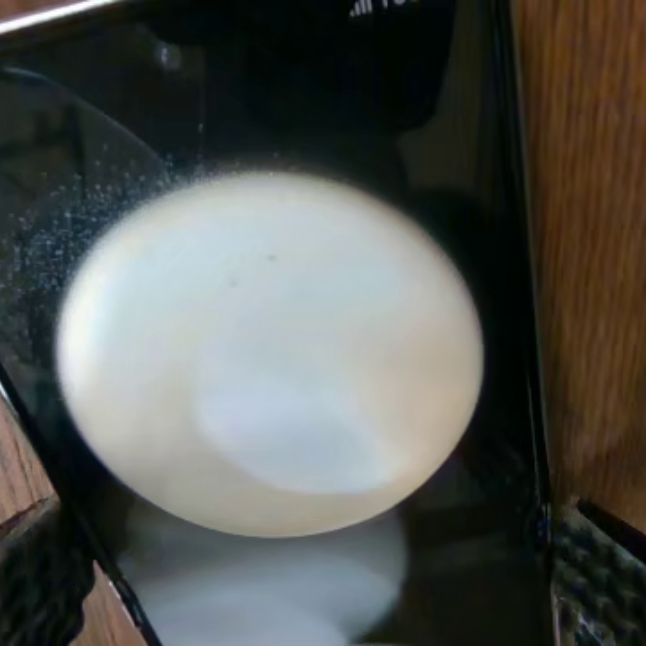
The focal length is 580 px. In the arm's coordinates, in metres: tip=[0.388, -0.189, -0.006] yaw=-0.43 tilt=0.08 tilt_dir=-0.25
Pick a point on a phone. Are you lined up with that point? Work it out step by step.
Phone: at (36, 119)
Going straight down, the gripper lands at: (328, 529)
Gap right in the image: about -0.034 m
Gap up in the image: about 0.064 m
Image right, in the arm's axes = (cos(yaw), sin(yaw)) = (cos(-0.43), sin(-0.43)) = (0.909, -0.417)
Image up, in the arm's axes = (-sin(yaw), cos(yaw)) = (0.417, 0.909)
Move = gap right * image right + gap up * image up = -0.034 * (0.909, -0.417) + 0.064 * (0.417, 0.909) = (-0.004, 0.072) m
Goal = tip + move = (0.388, -0.189) + (-0.004, 0.072) = (0.384, -0.117) m
Length of the move = sqrt((-0.004)^2 + 0.072^2) = 0.072 m
Lined up (within 0.02 m)? 0.072 >= 0.02, so no
